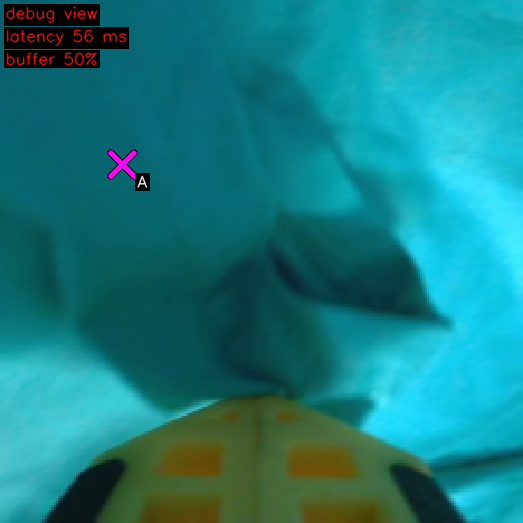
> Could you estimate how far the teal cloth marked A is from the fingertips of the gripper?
6.0 cm
